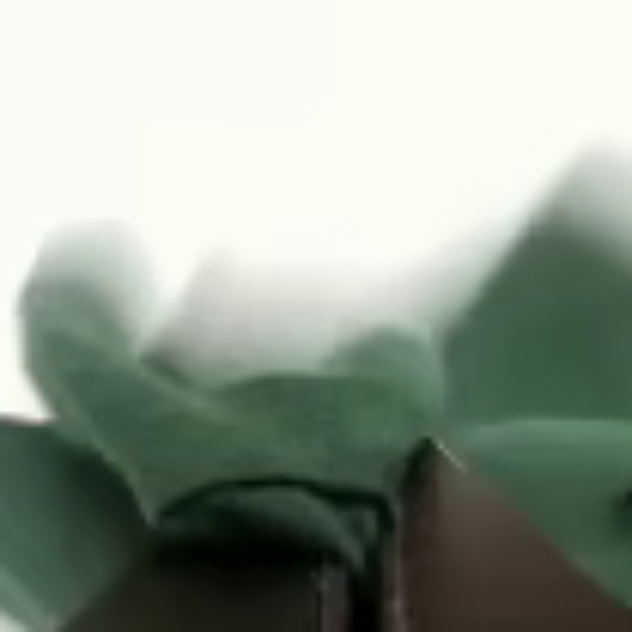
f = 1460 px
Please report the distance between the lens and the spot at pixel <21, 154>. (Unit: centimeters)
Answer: approx. 48.9 centimeters
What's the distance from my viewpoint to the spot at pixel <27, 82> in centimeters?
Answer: approx. 49.6 centimeters
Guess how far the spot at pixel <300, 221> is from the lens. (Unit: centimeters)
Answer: approx. 53.9 centimeters
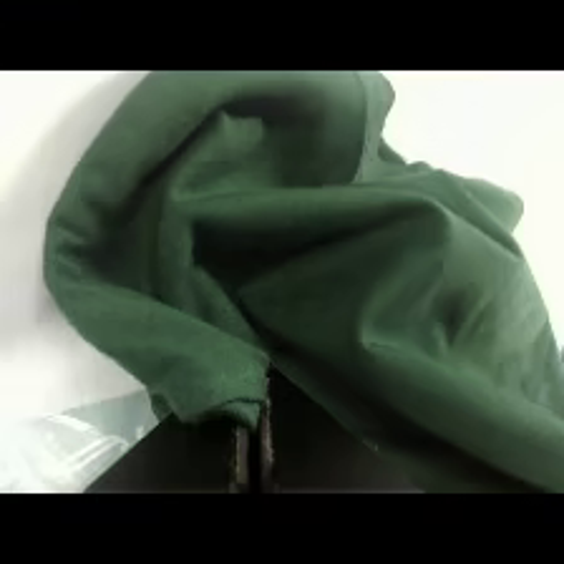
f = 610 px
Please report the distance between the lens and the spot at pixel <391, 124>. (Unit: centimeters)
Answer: approx. 24.4 centimeters
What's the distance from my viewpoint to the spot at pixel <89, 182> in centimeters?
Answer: approx. 13.7 centimeters
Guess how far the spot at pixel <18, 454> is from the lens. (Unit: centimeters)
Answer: approx. 16.9 centimeters
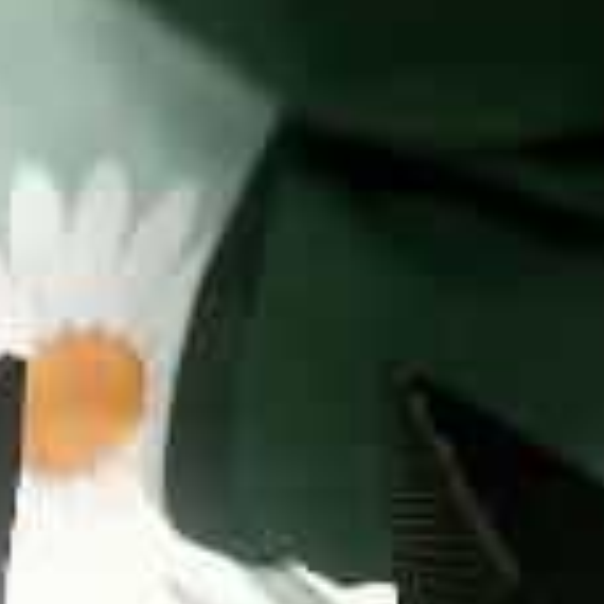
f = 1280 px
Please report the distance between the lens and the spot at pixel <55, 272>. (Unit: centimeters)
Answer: approx. 29.2 centimeters
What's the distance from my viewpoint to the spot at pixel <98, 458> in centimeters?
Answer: approx. 31.0 centimeters
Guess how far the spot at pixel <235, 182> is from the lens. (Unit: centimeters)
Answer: approx. 31.5 centimeters
